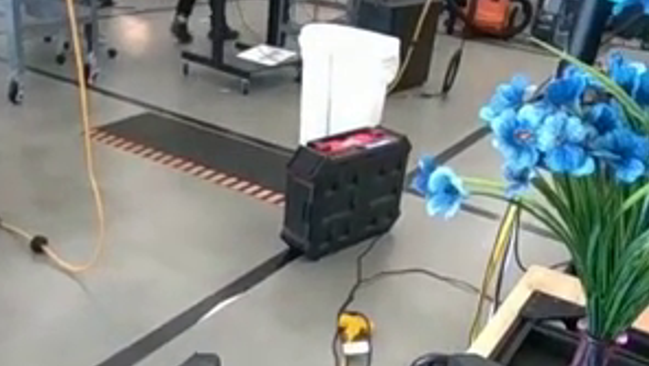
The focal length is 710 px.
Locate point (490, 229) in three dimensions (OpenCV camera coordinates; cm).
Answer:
(67.8, 19.6, 298.7)

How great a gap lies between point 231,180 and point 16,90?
1589 millimetres

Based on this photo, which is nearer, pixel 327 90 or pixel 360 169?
pixel 360 169

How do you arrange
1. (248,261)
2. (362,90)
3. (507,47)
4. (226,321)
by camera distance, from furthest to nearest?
(507,47) > (362,90) > (248,261) > (226,321)

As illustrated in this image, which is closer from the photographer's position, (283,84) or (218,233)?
(218,233)

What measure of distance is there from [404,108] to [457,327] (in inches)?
88.49

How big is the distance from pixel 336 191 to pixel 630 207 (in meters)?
2.140

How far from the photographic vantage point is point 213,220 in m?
2.840

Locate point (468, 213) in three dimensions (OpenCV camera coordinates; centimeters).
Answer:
(61.0, 13.8, 310.3)

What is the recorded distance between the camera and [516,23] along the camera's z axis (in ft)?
19.181

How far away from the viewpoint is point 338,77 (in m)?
3.145

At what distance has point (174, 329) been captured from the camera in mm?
2126

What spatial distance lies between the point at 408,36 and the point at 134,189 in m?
2.251

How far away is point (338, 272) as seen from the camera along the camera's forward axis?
254.1 centimetres

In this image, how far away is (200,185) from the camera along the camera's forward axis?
312.4cm

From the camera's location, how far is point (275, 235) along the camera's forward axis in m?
2.766

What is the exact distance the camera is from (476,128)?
13.640 feet

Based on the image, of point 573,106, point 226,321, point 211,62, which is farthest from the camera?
point 211,62

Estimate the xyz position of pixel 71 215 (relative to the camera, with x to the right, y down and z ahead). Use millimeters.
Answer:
(-1003, 129, 2746)

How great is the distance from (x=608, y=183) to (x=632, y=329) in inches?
15.66

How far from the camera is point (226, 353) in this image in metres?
2.037

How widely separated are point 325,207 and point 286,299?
0.386 metres

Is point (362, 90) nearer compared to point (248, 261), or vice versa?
point (248, 261)
